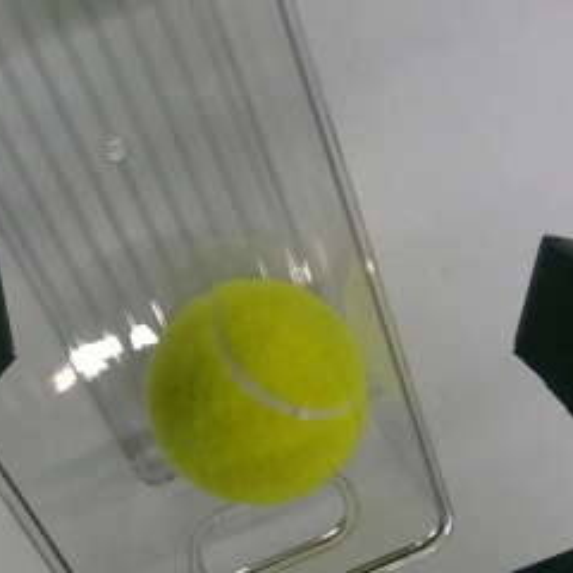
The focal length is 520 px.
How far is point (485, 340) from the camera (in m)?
0.210
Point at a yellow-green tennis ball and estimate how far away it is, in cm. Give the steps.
Location: (256, 395)
Edge pixels: (257, 280), (257, 502)
Size in pixels = 502 - 280 = 222 px
Real size: about 5.7 cm
Distance = focal length * real size / size in pixels = 520 * 5.7 / 222 = 13.4 cm
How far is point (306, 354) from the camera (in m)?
0.126
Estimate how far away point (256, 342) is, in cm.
12.6
